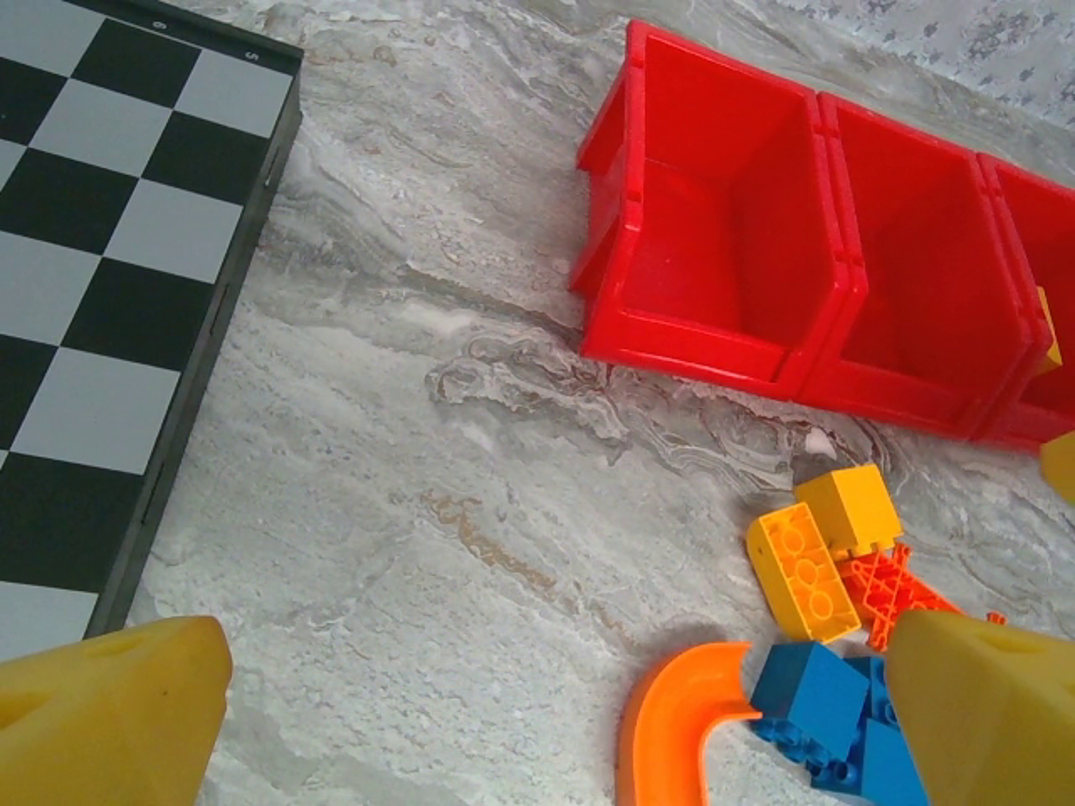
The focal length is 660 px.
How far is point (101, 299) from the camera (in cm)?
24.0
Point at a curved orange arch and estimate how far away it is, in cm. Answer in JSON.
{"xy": [692, 692], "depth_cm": 28.3}
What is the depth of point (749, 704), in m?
0.30
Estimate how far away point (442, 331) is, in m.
0.33
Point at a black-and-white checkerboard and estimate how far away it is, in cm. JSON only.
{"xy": [152, 116], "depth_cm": 27.6}
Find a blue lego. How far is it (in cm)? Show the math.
Location: (808, 697)
Endpoints: (789, 757), (825, 649)
Span in the image = sqrt((825 - 789)**2 + (757 - 649)**2) = 114 px
True span ~ 5.0 cm
Distance = focal length * true span / span in the image = 660 * 5.0 / 114 = 28.9 cm
